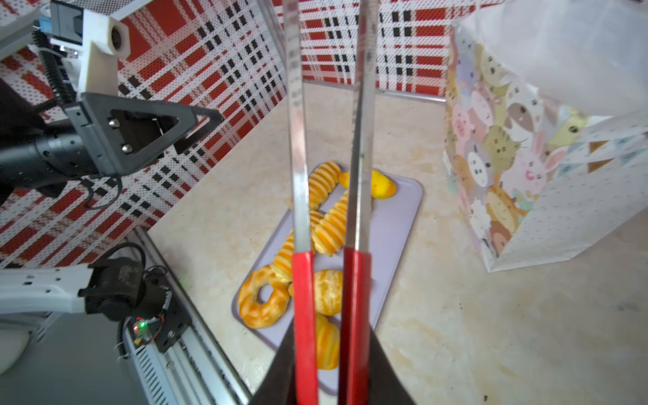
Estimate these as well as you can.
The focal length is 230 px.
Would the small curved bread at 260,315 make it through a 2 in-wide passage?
no
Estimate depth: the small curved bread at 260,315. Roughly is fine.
approx. 16 in
